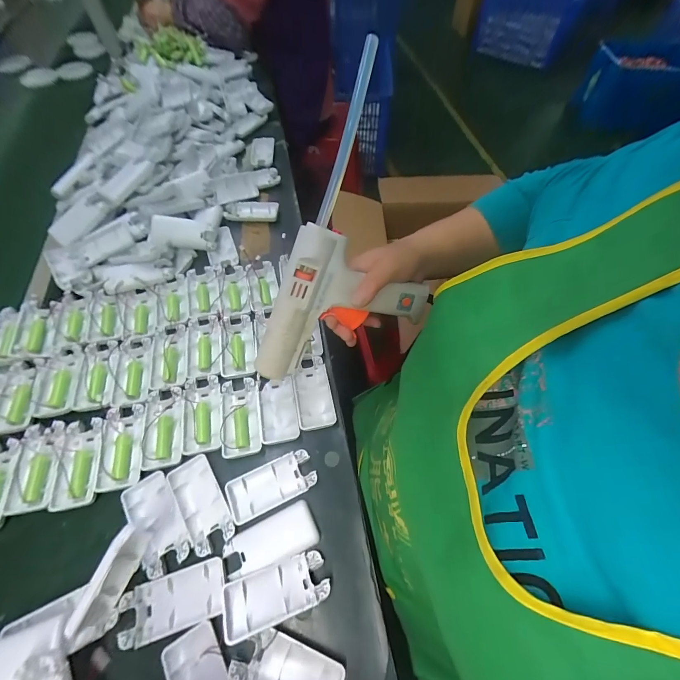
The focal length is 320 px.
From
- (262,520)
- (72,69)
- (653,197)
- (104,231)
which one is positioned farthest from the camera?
(72,69)

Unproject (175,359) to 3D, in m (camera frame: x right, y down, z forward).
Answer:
(-0.221, 0.026, 0.436)

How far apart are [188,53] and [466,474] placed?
3.972ft

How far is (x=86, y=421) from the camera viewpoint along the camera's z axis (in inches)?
15.80

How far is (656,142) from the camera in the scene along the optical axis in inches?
8.31

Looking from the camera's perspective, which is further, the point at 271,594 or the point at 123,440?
the point at 123,440

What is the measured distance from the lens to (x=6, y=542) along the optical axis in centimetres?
33.3

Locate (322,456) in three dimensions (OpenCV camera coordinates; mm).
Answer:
(-21, 138, 385)

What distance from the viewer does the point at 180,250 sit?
0.55 meters

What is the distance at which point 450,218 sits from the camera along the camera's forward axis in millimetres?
377

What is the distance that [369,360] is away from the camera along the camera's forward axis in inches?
41.75

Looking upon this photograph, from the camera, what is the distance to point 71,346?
44.9cm

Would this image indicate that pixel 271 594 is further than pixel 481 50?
No

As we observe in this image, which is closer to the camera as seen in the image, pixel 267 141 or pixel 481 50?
pixel 267 141

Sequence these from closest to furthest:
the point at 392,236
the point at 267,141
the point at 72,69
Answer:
the point at 267,141 < the point at 392,236 < the point at 72,69

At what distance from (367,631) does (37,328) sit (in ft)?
1.86

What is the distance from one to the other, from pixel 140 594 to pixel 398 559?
250 mm

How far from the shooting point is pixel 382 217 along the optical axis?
86.0cm

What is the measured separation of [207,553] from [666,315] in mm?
406

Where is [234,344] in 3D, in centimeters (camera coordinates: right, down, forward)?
(-14.7, 0.6, 45.2)

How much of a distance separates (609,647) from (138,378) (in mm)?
483

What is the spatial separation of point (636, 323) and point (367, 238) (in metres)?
0.80

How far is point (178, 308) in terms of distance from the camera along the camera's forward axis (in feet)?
1.60
